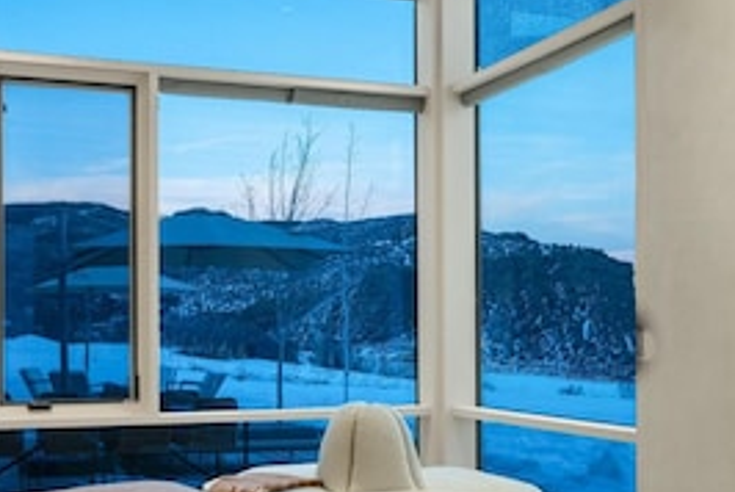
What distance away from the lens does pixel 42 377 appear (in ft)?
16.1

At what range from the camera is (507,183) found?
559cm

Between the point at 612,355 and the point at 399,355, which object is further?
the point at 399,355

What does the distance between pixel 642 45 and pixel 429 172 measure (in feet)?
5.91

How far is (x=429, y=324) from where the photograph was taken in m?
5.74

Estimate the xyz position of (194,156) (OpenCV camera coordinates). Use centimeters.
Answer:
(-98, -50, 536)

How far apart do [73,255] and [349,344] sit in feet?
5.52

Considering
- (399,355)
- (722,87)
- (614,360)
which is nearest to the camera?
(722,87)

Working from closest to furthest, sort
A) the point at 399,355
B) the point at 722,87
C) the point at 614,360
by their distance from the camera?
the point at 722,87 < the point at 614,360 < the point at 399,355

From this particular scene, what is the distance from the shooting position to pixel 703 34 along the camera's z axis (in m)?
3.95

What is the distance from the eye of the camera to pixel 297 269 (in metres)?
5.58

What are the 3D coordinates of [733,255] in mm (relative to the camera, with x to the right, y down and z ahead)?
(1337, 47, 3742)

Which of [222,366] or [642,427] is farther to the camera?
[222,366]

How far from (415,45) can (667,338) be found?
2.64 meters

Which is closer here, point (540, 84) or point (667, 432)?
point (667, 432)

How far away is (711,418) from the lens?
3.80 meters

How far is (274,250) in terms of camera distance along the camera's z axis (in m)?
5.53

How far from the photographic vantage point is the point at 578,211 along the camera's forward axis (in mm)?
5080

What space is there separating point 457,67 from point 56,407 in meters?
2.98

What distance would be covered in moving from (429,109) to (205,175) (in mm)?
1408

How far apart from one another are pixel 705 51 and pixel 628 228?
106cm

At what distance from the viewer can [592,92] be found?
5.00m

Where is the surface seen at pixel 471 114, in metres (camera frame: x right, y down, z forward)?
(0.58, -0.75, 5.80)
